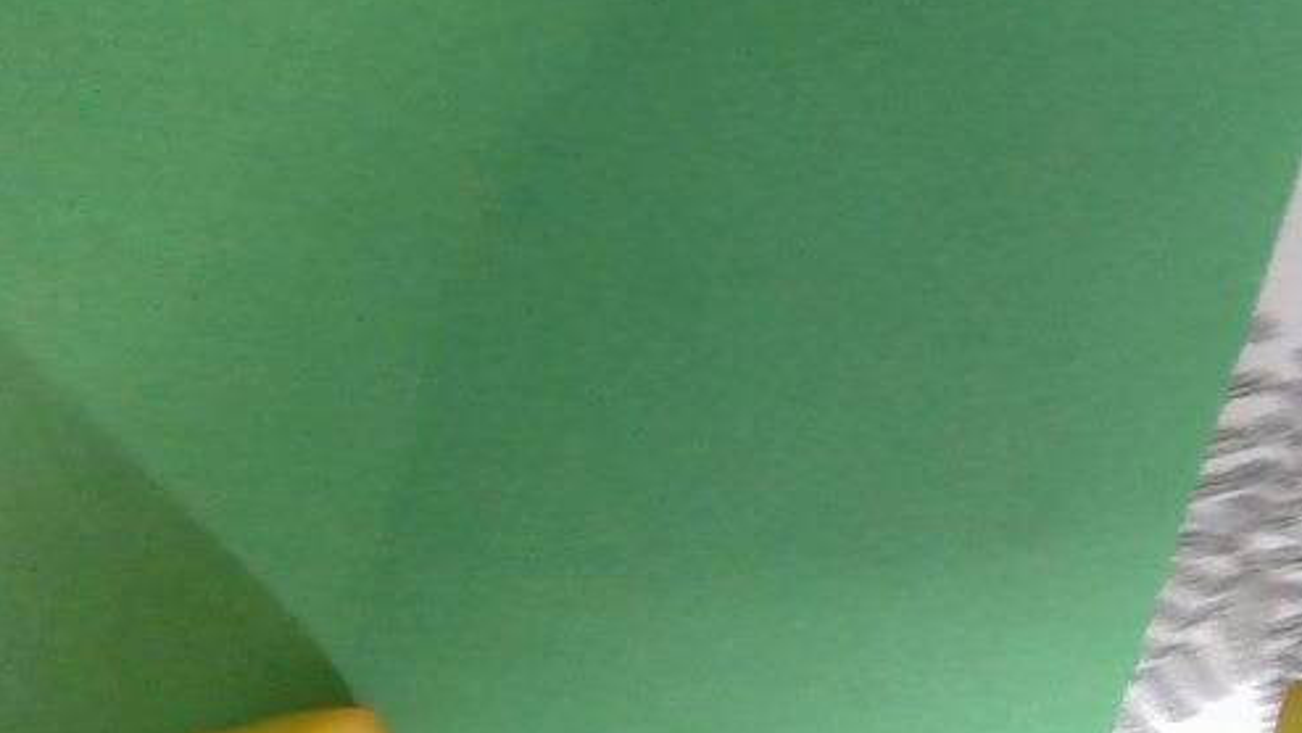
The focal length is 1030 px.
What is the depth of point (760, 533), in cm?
9.9
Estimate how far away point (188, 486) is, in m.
0.08
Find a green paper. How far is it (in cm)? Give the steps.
Position in the image: (652, 212)
Edges: (40, 363), (1229, 363)
Span in pixels = 1229 - 40 = 1189 px
True span ~ 11.0 cm
Depth = focal length * true span / span in pixels = 1030 * 11.0 / 1189 = 9.5 cm
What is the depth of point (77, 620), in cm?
8.3
